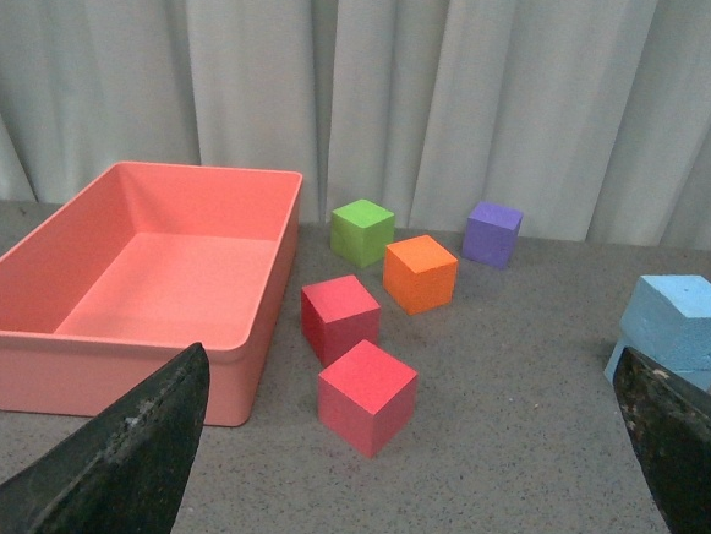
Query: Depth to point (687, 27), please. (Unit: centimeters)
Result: 57.6 cm
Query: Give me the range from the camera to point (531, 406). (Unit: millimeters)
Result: 454 mm
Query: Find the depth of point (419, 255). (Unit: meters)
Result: 0.553 m
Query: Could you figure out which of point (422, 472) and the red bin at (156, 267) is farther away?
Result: the red bin at (156, 267)
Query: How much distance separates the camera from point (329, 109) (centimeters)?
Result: 66.5 cm
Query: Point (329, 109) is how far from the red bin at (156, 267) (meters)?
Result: 0.308 m
